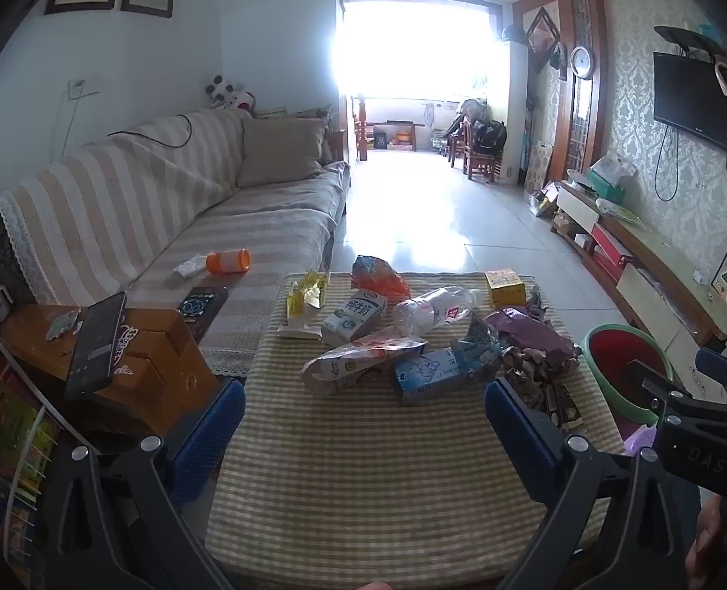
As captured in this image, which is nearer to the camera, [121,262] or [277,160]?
[121,262]

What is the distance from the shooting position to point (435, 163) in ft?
11.551

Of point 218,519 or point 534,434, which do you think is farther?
point 218,519

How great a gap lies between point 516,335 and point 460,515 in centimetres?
25.2

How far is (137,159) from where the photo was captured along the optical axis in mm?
674

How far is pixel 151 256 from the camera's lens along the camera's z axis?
813 mm

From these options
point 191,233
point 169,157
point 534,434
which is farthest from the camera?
point 191,233

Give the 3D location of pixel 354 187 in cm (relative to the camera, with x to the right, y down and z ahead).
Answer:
(-8.2, -97.9, 257.4)

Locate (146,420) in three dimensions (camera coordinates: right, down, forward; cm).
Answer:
(-23.7, 13.5, 23.5)

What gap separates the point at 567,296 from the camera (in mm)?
1259

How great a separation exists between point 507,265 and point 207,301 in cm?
146.4

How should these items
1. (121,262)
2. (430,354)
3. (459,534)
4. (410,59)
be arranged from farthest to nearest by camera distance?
(410,59) → (121,262) → (430,354) → (459,534)

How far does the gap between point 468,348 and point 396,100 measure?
4.675m

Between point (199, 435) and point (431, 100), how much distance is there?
500.6cm

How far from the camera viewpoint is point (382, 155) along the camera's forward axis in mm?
3861

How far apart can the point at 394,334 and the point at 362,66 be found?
4392mm

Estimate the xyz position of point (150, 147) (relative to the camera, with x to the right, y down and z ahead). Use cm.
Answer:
(-73.4, -51.2, 72.1)

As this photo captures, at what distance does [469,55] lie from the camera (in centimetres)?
301.4

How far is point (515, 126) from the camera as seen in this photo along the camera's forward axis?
8.073ft

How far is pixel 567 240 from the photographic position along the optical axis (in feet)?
5.789

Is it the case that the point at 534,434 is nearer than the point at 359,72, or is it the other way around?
the point at 534,434

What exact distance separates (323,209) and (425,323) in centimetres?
87.5

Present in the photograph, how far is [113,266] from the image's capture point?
24.61 inches
